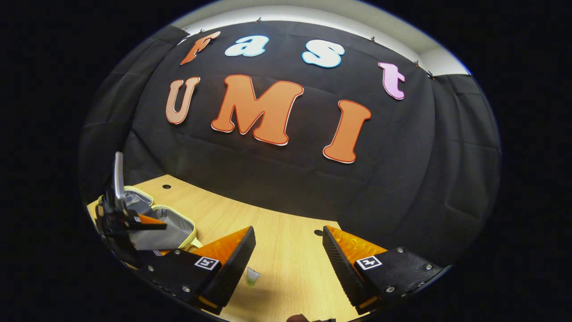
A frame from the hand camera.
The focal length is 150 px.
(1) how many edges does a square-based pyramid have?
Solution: eight edges
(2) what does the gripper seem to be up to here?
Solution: it looks like it's reaching toward a small object on the table, maybe to pick it up.
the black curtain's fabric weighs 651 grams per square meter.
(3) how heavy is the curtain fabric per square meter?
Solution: it weighs 651 grams per square meter.
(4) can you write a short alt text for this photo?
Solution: a fisheye view of a gripper over a wooden table, with big colorful letters on a black curtain behind it.
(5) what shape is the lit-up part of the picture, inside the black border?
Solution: roughly round
(6) Along the viewing direction, how far away is the point at (317, 250)? Roughly is fine. Reply in plain English.
Solution: 460 mm.
(7) Check which of the point at (180, 228) and the point at (334, 173) is farther from the camera. Reply in plain English.
Solution: The point at (334, 173) is the more distant one.
